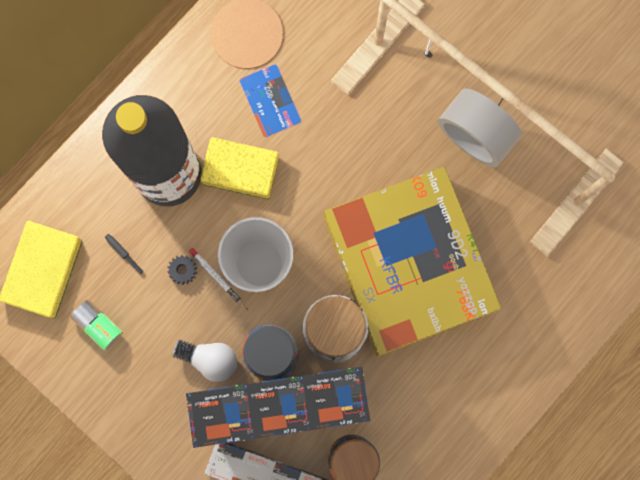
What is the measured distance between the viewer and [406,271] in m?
1.46

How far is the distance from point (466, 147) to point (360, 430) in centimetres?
38.4

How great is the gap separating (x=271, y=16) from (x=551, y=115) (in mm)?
392

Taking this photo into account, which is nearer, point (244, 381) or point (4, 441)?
point (244, 381)

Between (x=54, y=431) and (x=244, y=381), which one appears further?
(x=54, y=431)

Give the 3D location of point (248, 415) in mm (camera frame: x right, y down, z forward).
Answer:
(-72, 178, 1194)

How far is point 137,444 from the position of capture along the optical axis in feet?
4.89

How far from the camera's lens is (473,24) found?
1.57 m

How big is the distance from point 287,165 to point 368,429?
0.36m

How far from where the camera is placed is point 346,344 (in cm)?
138.2

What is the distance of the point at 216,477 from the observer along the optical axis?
144.9 cm

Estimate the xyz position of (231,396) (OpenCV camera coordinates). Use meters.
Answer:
(-0.090, 0.159, 1.196)

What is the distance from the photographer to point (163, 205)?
5.001 feet

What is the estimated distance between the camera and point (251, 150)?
1508 mm

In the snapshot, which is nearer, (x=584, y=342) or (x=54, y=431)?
(x=584, y=342)

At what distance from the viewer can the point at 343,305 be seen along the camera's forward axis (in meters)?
1.39

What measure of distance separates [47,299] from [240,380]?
0.867ft
